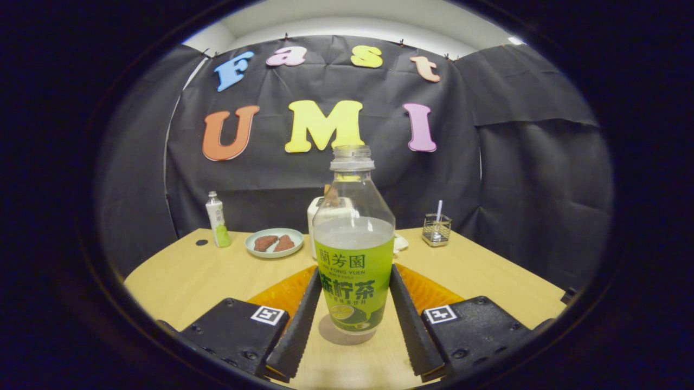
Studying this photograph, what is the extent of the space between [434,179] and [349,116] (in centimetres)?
52.0

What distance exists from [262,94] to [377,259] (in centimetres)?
91.0

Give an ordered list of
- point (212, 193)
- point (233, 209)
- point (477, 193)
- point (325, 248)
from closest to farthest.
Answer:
point (325, 248) → point (212, 193) → point (233, 209) → point (477, 193)

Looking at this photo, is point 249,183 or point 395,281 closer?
point 395,281

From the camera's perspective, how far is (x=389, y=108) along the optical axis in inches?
27.98

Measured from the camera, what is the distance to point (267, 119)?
63.3 centimetres

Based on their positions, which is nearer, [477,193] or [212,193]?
[212,193]

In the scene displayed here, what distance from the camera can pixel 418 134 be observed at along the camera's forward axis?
74.0cm

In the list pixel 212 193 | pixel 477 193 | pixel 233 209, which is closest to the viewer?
pixel 212 193

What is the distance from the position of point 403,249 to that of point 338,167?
468 millimetres

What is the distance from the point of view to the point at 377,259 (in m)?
0.111

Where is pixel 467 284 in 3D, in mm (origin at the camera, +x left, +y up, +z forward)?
(-264, -227, 285)

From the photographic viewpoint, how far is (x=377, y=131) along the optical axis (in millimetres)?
716

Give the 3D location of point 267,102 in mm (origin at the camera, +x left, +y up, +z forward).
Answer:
(392, 511, 617)

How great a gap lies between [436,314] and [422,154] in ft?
2.666

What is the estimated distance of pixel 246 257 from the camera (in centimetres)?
41.9

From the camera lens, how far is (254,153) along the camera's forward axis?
64.1 cm

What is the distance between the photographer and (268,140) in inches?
25.49

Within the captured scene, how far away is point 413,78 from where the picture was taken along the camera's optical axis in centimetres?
69.7

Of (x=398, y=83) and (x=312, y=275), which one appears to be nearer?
(x=312, y=275)

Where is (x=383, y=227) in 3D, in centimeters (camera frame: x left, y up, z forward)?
(-2.1, -2.2, 11.6)

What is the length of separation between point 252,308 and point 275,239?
527 mm

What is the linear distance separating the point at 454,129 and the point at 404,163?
0.425 meters
